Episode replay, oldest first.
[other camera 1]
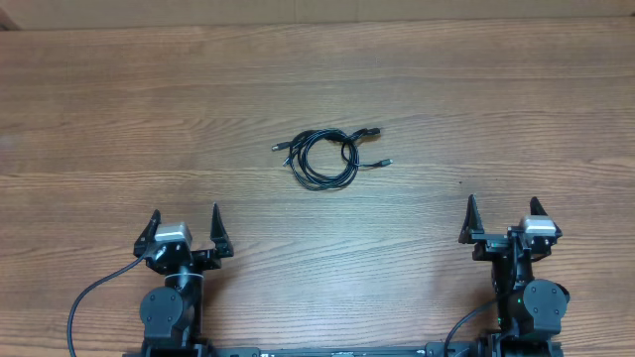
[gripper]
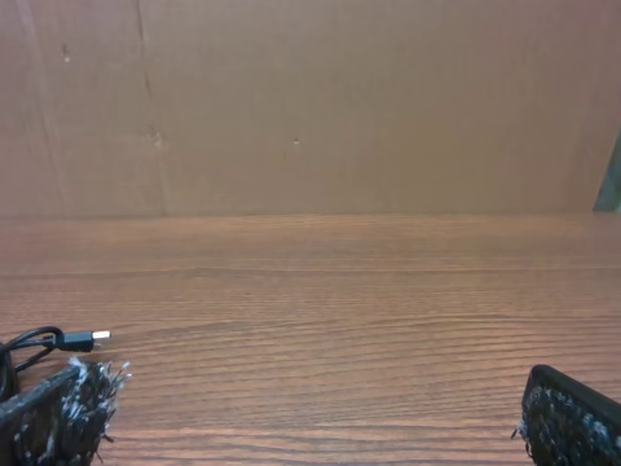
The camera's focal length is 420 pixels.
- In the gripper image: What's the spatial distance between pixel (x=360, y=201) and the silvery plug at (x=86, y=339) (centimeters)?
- About 41.3 centimetres, straight-line.
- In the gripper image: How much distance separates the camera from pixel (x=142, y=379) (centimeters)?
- The depth is 34.3 centimetres.
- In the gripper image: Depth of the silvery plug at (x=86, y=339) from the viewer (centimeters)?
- 35.2 centimetres.
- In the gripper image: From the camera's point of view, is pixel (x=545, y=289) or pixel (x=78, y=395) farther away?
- Pixel (x=545, y=289), by depth.
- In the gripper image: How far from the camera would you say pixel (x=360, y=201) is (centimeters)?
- Pixel (x=360, y=201) sits about 63.9 centimetres away.
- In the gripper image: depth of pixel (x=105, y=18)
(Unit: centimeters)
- I'd say 52.4 centimetres.
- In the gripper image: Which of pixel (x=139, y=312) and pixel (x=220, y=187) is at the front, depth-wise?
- Pixel (x=139, y=312) is nearer the lens.
